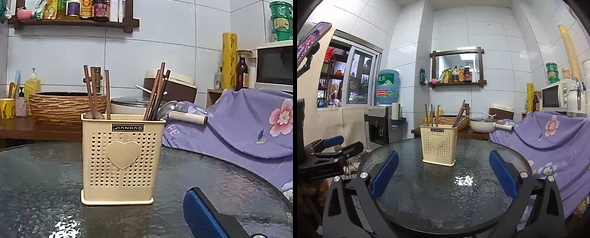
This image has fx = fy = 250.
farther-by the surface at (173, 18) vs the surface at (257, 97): 1.2 ft
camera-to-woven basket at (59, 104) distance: 3.3 ft
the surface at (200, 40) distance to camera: 5.2 ft
